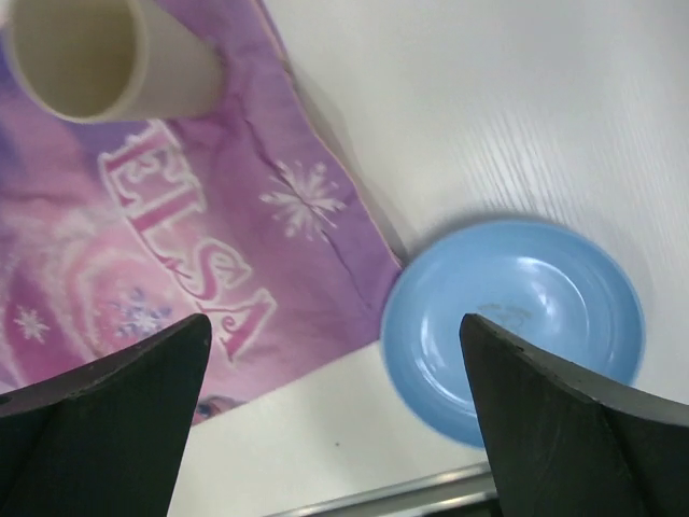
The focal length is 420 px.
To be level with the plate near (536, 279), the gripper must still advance 126 mm.
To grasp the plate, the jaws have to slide right.
